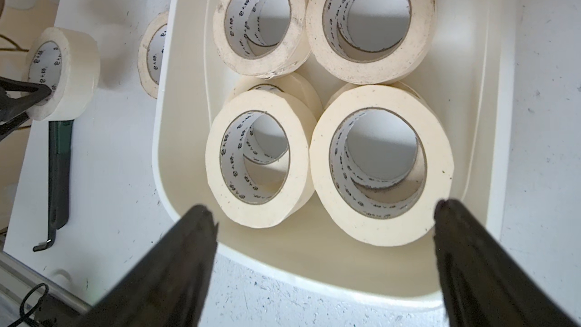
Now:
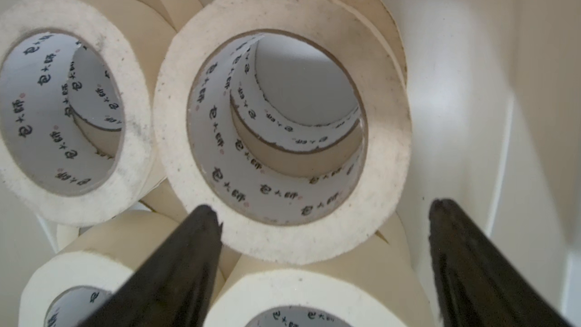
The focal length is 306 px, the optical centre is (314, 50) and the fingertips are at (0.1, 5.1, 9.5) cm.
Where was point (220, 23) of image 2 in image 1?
out of view
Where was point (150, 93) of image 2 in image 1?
[306, 3]
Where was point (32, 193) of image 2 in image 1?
[234, 59]
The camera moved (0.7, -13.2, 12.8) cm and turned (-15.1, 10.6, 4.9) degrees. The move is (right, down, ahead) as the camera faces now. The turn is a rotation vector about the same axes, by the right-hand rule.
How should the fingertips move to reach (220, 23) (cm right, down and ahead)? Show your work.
In image 1: out of view, so can't triangulate
Depth ≈ 12.9 cm
Right of the camera = (x - centre x) * depth / focal length = (220 - 314) * 12.9 / 306 = -4.0 cm
Down from the camera = (y - centre y) * depth / focal length = (23 - 50) * 12.9 / 306 = -1.1 cm
Offset = (right, down, depth) - fingertips = (-4.0, -1.1, 12.9) - (0.1, 5.1, 9.5) = (-4.1, -6.2, 3.4) cm
Between the fingers? no
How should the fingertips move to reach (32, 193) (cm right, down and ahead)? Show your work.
In image 1: (234, 59)
Lens distortion: small
Corrected for the turn = (234, 59) rotated by (15.1, -10.6, -4.9) degrees = (164, -15)
Shift in y = -15 - 193 = -208 px
Pixels from centre = -15 - 50 = -65 px
Depth = (focal length * move down - pixels from centre * move ahead) / shift = (306 * (-13.2) - (-65) * 12.8) / (-208) = (-4039.2 - (-832)) / (-208) = -3207.2 / (-208) = 15.4 cm
Right of the camera ≈ -14.3 cm
Down from the camera ≈ 6.8 cm
Offset = (right, down, depth) - fingertips = (-14.3, 6.8, 15.4) - (0.1, 5.1, 9.5) = (-14.4, 1.7, 5.9) cm
Between the fingers? no
